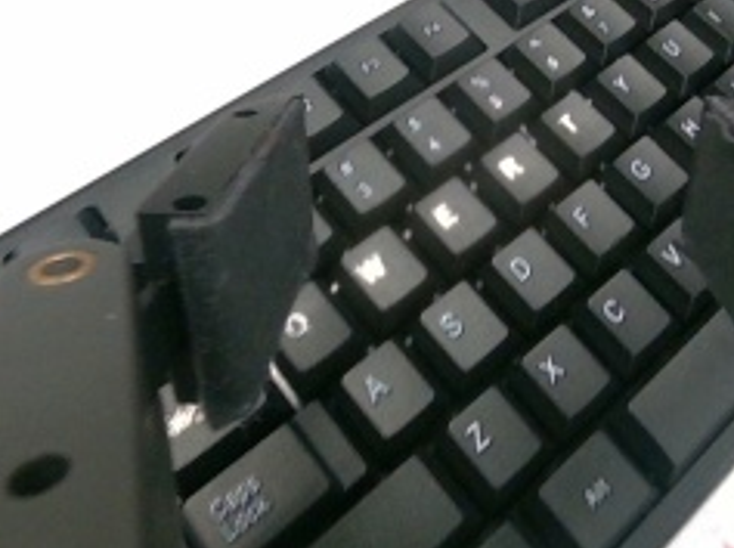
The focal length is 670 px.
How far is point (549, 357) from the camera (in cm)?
13.1
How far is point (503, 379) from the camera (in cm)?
13.1
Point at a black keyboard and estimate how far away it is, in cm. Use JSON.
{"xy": [521, 400], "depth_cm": 12.9}
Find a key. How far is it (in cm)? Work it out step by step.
Pixel: (593, 496)
Edges: (550, 544), (631, 463)
Size in pixels = sqrt((631 - 550)**2 + (544 - 463)**2) = 115 px
Physical size ~ 2.1 cm
Distance = focal length * physical size / size in pixels = 670 * 2.1 / 115 = 12.2 cm
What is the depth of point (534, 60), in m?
0.161
